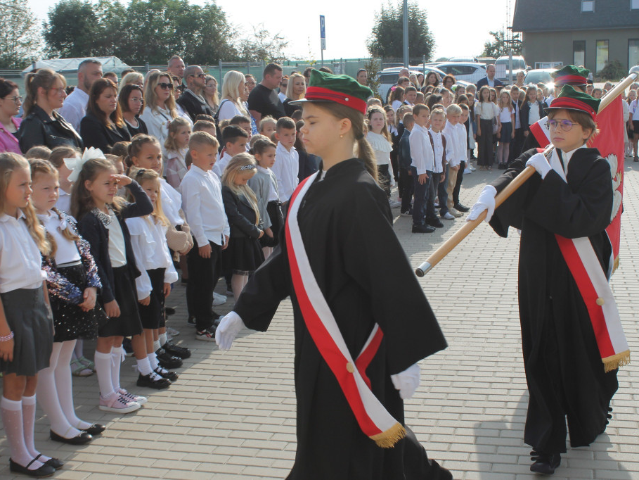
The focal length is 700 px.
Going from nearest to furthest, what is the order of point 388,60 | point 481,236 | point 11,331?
1. point 11,331
2. point 481,236
3. point 388,60

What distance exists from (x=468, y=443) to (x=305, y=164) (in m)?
5.32

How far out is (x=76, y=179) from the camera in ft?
15.5

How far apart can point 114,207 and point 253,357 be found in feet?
5.78

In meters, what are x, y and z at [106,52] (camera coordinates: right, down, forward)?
(-15.13, -13.30, 49.56)

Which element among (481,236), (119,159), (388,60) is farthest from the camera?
(388,60)

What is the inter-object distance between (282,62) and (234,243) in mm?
21484

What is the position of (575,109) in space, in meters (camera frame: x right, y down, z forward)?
(1.48, -0.75, 4.07)

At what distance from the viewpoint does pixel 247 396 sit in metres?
5.05

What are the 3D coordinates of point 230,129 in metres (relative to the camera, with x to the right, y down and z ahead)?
(-0.91, -1.13, 7.16)

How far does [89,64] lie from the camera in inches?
284

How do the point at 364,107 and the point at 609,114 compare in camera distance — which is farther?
the point at 609,114

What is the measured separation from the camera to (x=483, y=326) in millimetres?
6376

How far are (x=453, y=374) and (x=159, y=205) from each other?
262 centimetres

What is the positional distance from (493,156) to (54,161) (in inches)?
538

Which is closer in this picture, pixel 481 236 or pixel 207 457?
pixel 207 457

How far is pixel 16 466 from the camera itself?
398 cm

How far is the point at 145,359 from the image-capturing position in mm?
5283

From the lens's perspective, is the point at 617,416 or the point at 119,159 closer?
the point at 617,416

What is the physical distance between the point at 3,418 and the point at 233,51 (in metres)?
44.9

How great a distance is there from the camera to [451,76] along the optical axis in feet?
58.3

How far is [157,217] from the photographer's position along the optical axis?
5440mm

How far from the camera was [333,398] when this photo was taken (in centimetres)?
295
